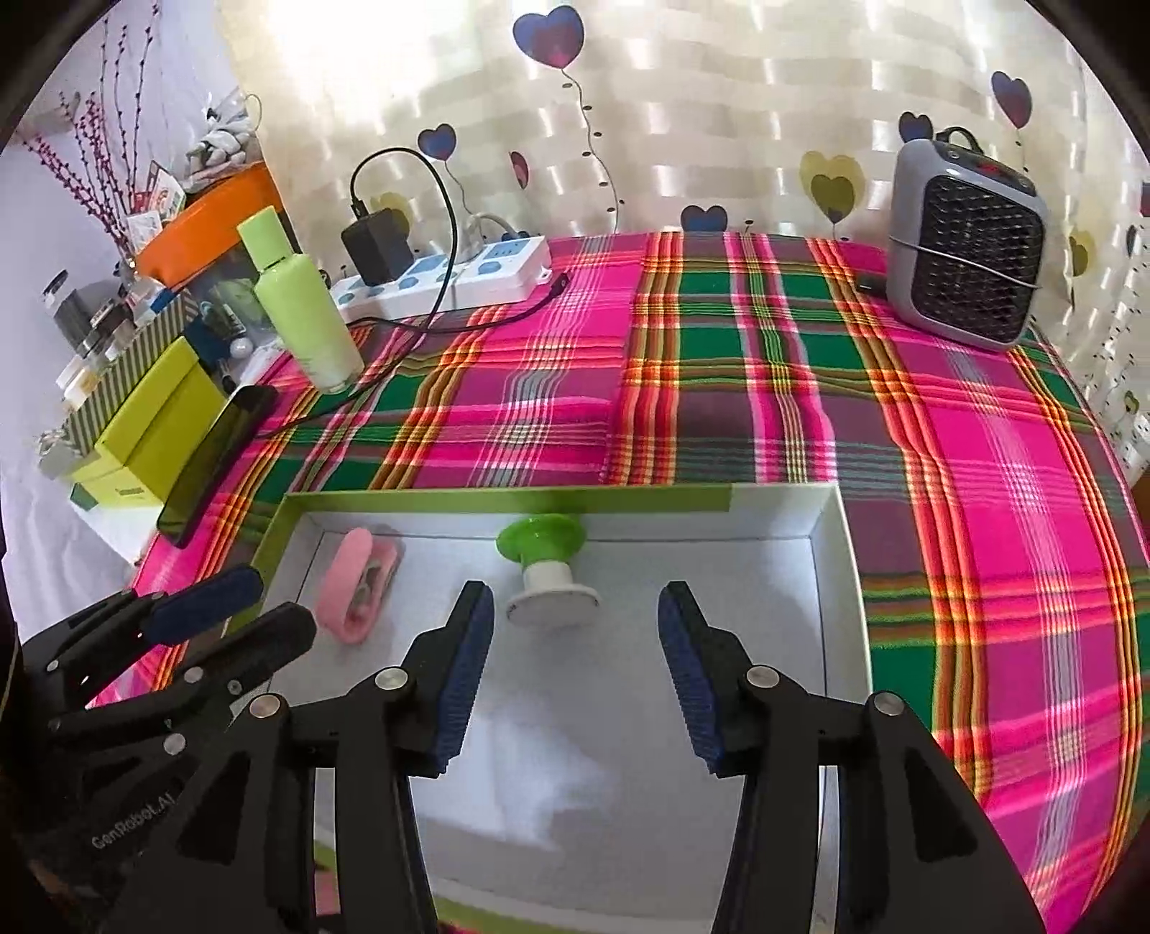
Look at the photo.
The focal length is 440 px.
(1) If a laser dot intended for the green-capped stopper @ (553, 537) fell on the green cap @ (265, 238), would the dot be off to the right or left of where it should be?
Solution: left
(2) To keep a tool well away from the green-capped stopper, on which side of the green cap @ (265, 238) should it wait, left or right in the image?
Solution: left
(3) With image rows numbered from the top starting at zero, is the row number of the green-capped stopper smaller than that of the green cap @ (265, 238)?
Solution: no
